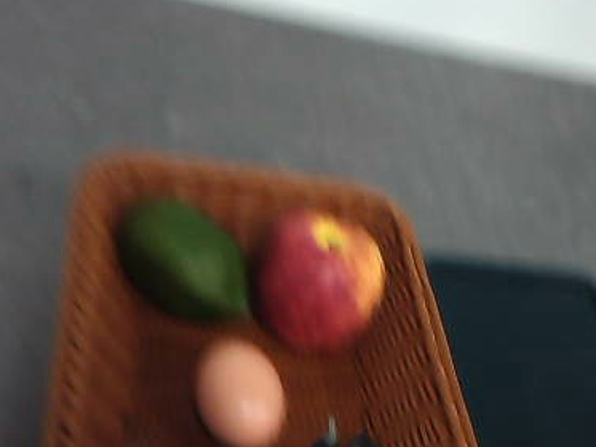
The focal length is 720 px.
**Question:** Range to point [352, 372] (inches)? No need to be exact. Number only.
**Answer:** 17

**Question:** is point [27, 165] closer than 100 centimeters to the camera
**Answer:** Yes.

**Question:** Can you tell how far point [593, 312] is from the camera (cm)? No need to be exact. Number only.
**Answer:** 53

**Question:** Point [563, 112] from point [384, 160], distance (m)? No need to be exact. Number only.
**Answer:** 0.26

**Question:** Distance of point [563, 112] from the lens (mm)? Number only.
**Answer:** 745

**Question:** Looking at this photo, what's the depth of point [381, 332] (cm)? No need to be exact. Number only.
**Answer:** 43

